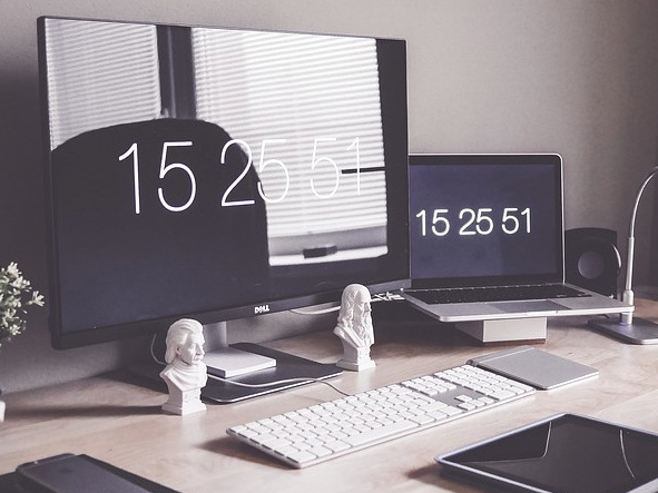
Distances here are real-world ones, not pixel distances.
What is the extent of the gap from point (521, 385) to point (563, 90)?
1.05 meters

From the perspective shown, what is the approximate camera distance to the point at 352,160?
166 centimetres

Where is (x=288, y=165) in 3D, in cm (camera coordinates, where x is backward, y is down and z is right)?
(-157, -14, -7)

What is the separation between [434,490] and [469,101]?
1185mm

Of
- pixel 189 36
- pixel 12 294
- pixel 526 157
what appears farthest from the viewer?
pixel 526 157

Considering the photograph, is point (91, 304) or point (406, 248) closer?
point (91, 304)

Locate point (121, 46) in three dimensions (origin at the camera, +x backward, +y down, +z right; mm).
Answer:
(-1325, -286, -295)

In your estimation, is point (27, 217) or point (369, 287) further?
point (369, 287)

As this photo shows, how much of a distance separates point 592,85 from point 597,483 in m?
1.50

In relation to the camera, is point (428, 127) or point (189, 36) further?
point (428, 127)

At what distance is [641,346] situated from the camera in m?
1.77

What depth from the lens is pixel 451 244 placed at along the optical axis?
1.92 metres

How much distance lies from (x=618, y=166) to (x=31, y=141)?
1.60m

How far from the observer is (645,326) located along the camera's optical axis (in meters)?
1.89

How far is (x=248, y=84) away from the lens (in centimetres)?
149

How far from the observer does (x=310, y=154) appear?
1596 mm

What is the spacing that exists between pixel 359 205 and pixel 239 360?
0.36 m

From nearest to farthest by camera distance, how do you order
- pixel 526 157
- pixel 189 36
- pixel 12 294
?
pixel 12 294 → pixel 189 36 → pixel 526 157

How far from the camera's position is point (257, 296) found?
5.01 feet

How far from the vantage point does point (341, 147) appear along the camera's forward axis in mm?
1641

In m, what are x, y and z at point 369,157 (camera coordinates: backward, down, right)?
(-1.68, -0.16, 0.07)

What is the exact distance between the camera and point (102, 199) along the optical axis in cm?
131

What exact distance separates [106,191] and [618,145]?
5.18 ft
